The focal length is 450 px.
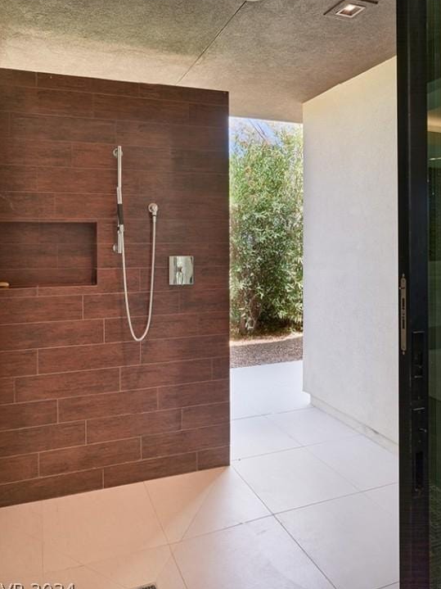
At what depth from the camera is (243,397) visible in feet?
13.5

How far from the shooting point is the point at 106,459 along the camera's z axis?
2.57m

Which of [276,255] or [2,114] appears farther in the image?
[276,255]

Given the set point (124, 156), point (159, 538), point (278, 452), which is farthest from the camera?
point (278, 452)

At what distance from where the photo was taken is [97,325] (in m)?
2.52

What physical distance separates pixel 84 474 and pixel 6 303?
3.41ft

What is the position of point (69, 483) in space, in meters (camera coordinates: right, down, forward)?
(-0.84, 1.04, 2.50)

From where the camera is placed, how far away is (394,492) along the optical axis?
247 centimetres

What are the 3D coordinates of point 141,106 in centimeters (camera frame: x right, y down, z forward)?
(-44, -105, 251)

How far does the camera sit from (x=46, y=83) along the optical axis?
235cm

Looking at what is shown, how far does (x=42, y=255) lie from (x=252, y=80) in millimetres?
1893

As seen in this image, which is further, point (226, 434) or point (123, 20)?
point (226, 434)

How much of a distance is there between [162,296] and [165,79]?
1.60 metres

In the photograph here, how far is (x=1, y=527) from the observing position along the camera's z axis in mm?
2208

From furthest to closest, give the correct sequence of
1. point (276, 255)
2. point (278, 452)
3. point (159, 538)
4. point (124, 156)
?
point (276, 255), point (278, 452), point (124, 156), point (159, 538)

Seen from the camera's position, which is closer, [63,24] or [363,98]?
[63,24]

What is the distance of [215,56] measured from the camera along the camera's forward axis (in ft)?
9.02

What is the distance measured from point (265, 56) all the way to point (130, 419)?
2318 millimetres

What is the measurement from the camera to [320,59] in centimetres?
280

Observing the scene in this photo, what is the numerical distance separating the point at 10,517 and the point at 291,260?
155 inches

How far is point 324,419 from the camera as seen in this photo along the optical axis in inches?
140

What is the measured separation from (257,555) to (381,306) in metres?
1.73

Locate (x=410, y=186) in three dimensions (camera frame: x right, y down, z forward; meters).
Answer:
(0.46, -0.26, 1.09)
